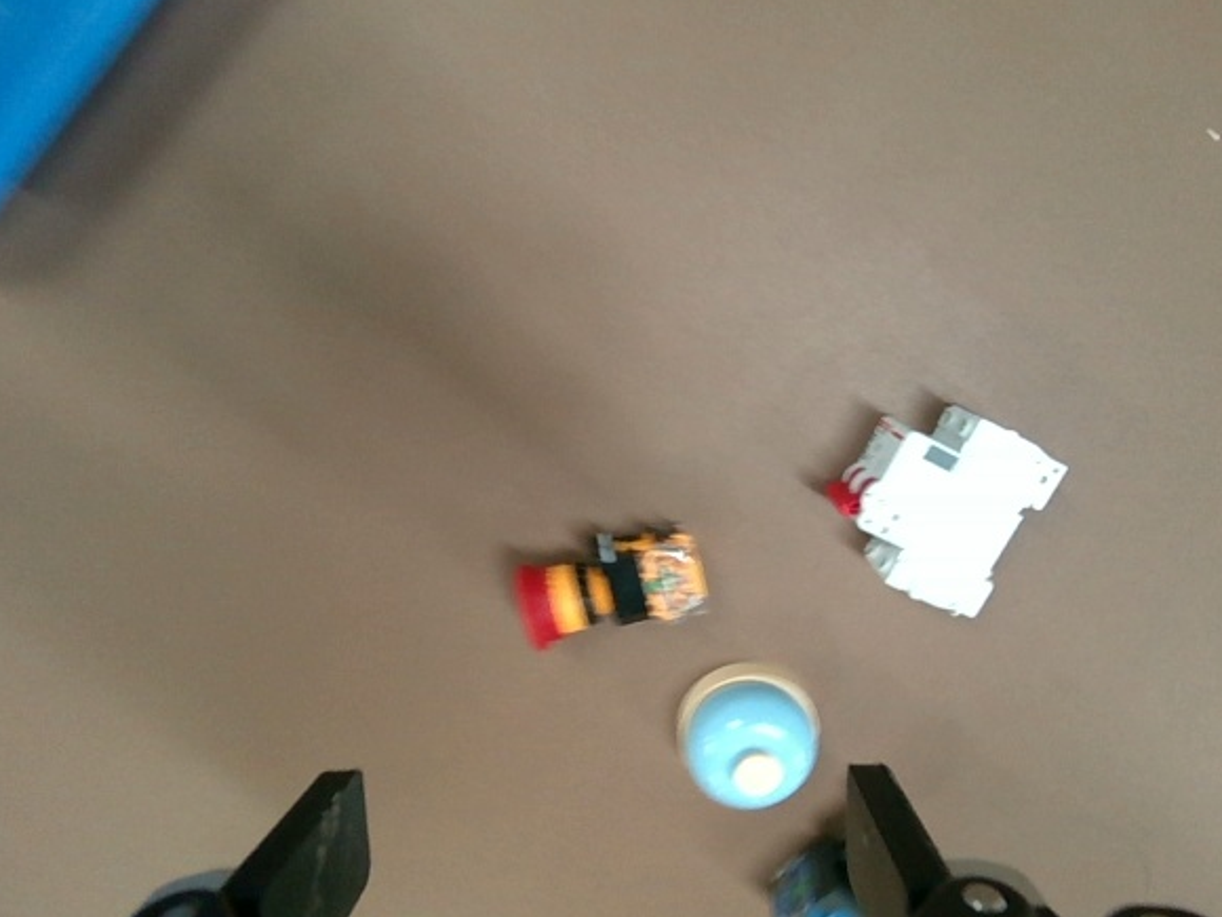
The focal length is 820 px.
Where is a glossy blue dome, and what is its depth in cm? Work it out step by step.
Pixel: (746, 722)
Edges: (750, 665), (750, 808)
Size in the image = 808 - 665 = 143 px
True size ≈ 6.2 cm
Distance = focal length · true size / size in the image = 820 · 6.2 / 143 = 35.6 cm
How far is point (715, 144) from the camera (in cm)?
32.2
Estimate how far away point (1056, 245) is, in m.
0.34
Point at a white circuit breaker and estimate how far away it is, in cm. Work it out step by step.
Pixel: (938, 500)
Edges: (885, 579), (984, 420)
Size in the image = √((984 - 885)² + (579 - 420)²) = 187 px
True size ≈ 7.5 cm
Distance = focal length · true size / size in the image = 820 · 7.5 / 187 = 32.9 cm
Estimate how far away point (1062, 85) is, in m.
0.32
